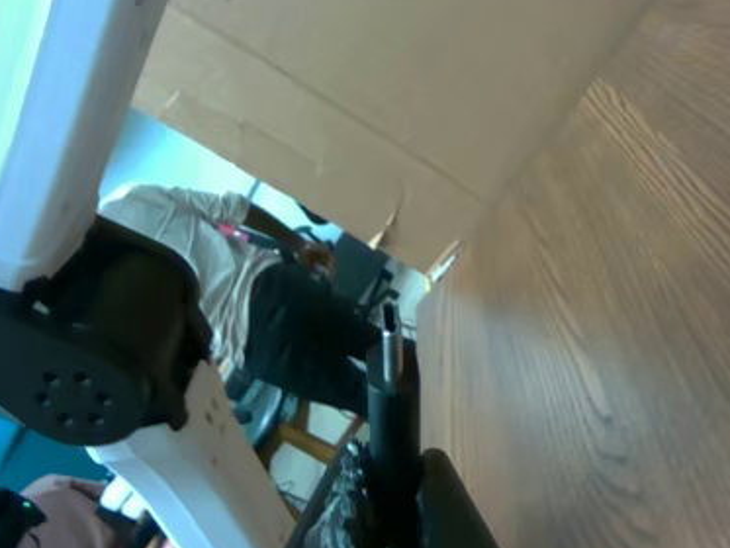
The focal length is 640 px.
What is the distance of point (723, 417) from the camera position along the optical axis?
371 millimetres

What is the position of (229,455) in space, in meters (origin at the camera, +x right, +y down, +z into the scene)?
(-0.074, 0.101, 0.366)

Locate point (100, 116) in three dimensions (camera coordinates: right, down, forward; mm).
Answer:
(-101, -61, 250)

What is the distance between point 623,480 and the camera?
1.381ft

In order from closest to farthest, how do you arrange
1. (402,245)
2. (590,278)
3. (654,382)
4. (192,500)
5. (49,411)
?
(49,411) < (192,500) < (654,382) < (590,278) < (402,245)

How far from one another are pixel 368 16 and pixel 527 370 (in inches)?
18.23

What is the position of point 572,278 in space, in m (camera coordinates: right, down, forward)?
(0.200, 0.005, 0.599)

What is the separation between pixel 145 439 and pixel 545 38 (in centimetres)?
65.6

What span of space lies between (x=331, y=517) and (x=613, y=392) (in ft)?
1.472

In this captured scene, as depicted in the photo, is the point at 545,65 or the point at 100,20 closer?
the point at 100,20

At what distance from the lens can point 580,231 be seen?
62.6 cm

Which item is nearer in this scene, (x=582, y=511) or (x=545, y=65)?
(x=582, y=511)

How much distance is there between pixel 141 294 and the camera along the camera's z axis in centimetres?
32.0

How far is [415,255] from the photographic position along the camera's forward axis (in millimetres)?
910

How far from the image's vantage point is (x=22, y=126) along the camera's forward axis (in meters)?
0.236

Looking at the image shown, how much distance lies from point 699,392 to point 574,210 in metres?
0.300

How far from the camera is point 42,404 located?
29.0 centimetres

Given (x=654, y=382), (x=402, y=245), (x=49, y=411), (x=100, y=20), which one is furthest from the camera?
(x=402, y=245)

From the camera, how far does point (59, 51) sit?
0.733 ft

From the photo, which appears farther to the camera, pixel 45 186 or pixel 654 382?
pixel 654 382

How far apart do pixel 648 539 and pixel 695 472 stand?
0.050 m

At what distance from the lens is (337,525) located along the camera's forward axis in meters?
0.069

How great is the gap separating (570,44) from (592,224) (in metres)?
0.276
